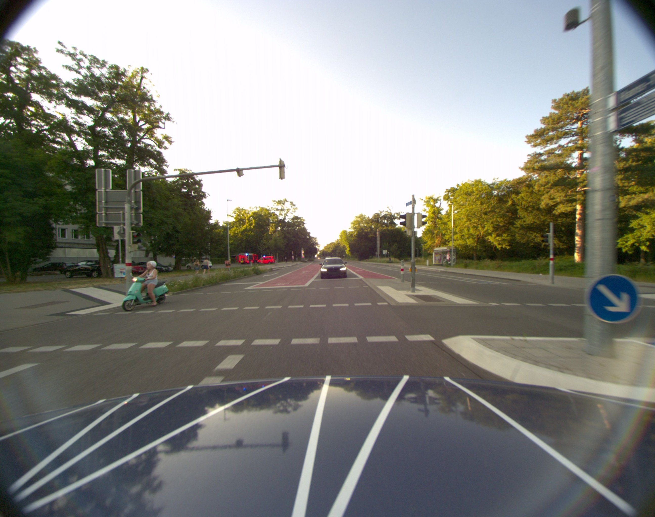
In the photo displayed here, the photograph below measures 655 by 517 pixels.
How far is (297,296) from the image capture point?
32.5 ft

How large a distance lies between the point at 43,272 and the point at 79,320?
2984 centimetres

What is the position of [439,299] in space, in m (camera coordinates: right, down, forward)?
(4.14, 1.43, 8.63)

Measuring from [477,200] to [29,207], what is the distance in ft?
189

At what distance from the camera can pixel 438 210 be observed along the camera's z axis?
67.3 meters

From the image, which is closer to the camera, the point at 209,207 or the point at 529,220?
the point at 209,207

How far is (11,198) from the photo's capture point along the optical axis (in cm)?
1384

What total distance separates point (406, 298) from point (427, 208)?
77.6 meters

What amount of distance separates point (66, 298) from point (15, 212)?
28.7 ft

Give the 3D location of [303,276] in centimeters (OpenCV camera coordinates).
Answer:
(-226, 133, 2059)

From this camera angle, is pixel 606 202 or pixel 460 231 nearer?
pixel 606 202

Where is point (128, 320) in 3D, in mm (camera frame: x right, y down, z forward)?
(-6119, 1815, 7019)

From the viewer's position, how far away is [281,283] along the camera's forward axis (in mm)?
15440

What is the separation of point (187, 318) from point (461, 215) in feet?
150

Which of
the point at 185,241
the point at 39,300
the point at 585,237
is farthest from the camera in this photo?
the point at 585,237

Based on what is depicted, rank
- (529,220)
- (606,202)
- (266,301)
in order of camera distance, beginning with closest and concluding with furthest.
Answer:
(266,301), (606,202), (529,220)

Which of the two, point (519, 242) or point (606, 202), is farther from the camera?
point (519, 242)

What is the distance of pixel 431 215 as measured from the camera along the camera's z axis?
67.0 meters

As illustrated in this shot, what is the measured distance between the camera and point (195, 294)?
12063 mm

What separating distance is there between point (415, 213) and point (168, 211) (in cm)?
2180

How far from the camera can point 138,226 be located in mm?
10385

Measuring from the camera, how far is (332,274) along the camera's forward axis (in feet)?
53.7

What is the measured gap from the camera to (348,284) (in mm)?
13125
